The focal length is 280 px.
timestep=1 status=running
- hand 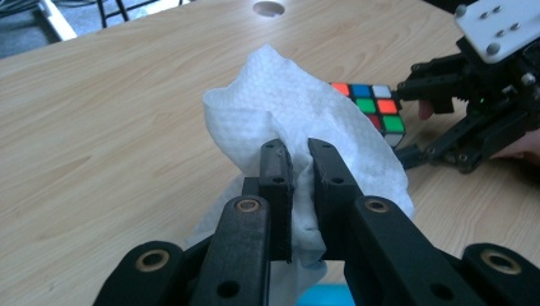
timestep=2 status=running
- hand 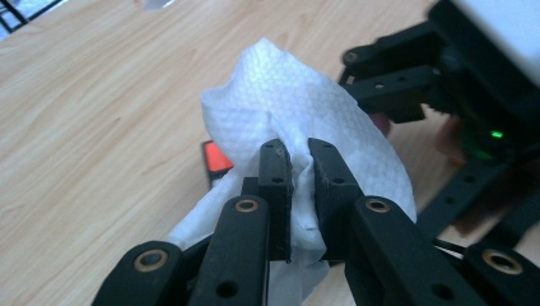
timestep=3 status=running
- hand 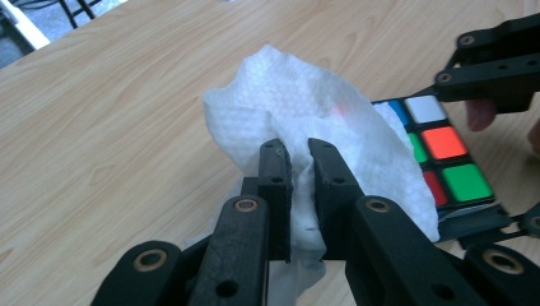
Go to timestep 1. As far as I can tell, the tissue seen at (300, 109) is 0.12 meters from the camera.
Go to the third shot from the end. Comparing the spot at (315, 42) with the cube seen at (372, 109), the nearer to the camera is the cube seen at (372, 109).
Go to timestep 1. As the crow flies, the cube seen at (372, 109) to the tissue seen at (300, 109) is 0.12 meters.
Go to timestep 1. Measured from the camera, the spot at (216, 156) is 0.26 meters away.
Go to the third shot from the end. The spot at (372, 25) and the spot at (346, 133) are 0.38 meters apart.
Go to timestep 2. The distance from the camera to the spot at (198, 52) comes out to 0.27 meters.
